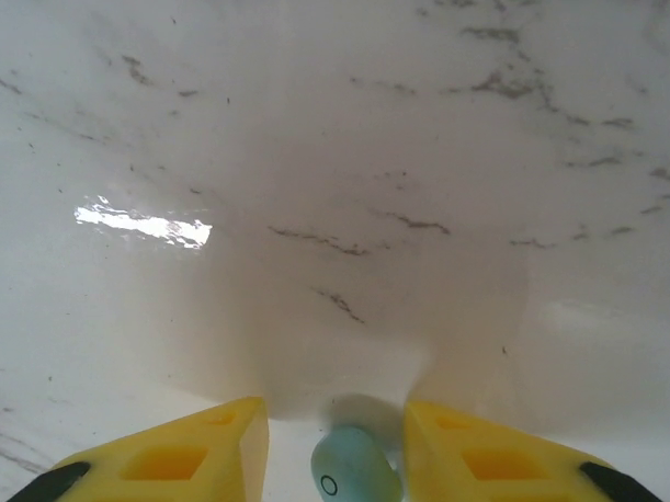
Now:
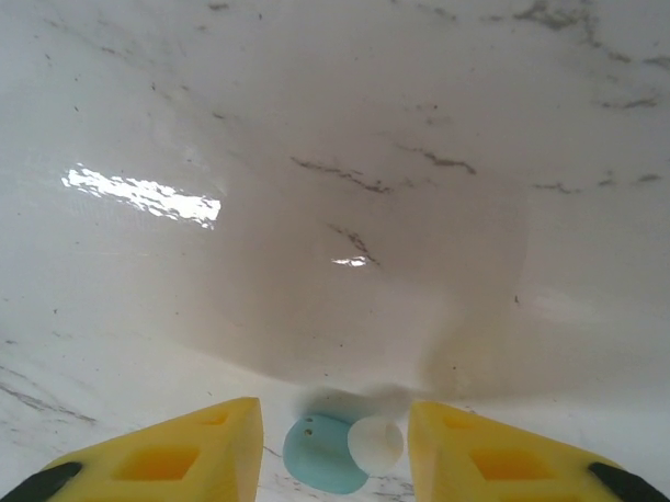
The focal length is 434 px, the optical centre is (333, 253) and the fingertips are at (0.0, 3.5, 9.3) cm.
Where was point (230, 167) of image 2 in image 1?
[211, 237]
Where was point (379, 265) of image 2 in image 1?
[364, 324]
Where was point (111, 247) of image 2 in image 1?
[100, 316]
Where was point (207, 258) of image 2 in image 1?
[195, 322]
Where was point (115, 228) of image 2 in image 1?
[103, 298]
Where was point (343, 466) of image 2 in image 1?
out of view
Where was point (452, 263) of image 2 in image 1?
[436, 319]
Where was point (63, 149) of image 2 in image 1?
[48, 227]
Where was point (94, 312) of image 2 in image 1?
[89, 378]
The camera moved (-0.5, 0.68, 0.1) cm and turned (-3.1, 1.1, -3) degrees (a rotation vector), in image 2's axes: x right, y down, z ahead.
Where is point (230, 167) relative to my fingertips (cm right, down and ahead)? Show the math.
Match in image 1: (211, 237)
Lens distortion: small
Without the rotation = (211, 237) rotated by (3.1, -1.1, 3) degrees = (203, 207)
Shift in y = 207 - 167 = 40 px
Pixels from centre = 207 - 253 = -46 px
Depth = (focal length * move down - pixels from centre * move ahead) / shift = (434 * 0.68 - (-46) * 0.1) / 40 = (295.12 - (-4.6)) / 40 = 299.72 / 40 = 7.5 cm
Right of the camera = (x - centre x) * depth / focal length = (230 - 333) * 7.5 / 434 = -1.8 cm
Down from the camera = (y - centre y) * depth / focal length = (167 - 253) * 7.5 / 434 = -1.5 cm
Offset = (right, down, depth) - fingertips = (-1.8, -1.5, 7.5) - (0.0, 3.5, 9.3) = (-1.8, -5.0, -1.8) cm
If I closed now, would that point be between the fingertips? no
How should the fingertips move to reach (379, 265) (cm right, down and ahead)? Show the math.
Match in image 1: (364, 324)
Lens distortion: small
Without the rotation = (364, 324) rotated by (3.1, -1.1, 3) degrees = (352, 301)
Shift in y = 301 - 265 = 36 px
Pixels from centre = 301 - 253 = 48 px
Depth = (focal length * move down - pixels from centre * move ahead) / shift = (434 * 0.68 - 48 * 0.1) / 36 = (295.12 - 4.8) / 36 = 290.32 / 36 = 8.1 cm
Right of the camera = (x - centre x) * depth / focal length = (379 - 333) * 8.1 / 434 = 0.9 cm
Down from the camera = (y - centre y) * depth / focal length = (265 - 253) * 8.1 / 434 = 0.2 cm
Offset = (right, down, depth) - fingertips = (0.9, 0.2, 8.1) - (0.0, 3.5, 9.3) = (0.9, -3.3, -1.2) cm
If I closed now, would that point be between the fingertips? no
